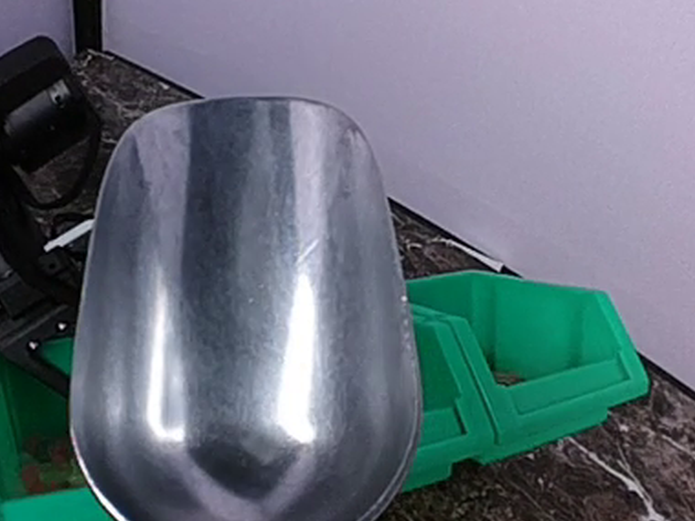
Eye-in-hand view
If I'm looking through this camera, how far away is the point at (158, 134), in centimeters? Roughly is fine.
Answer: Depth: 12 cm.
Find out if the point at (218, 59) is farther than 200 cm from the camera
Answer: no
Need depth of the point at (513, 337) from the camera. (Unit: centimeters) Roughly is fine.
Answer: It's roughly 44 cm from the lens.
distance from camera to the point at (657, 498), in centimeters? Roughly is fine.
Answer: Maybe 44 cm.
